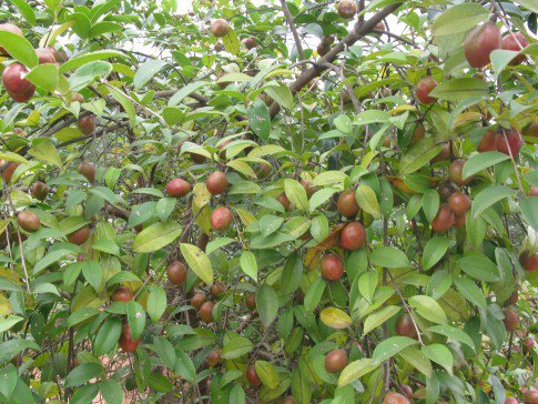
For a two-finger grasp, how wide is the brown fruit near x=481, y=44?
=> around 32 mm
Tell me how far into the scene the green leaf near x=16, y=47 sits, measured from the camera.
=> around 693 mm
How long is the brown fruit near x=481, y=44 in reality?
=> around 45 mm
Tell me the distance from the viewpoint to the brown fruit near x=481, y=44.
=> around 687 mm
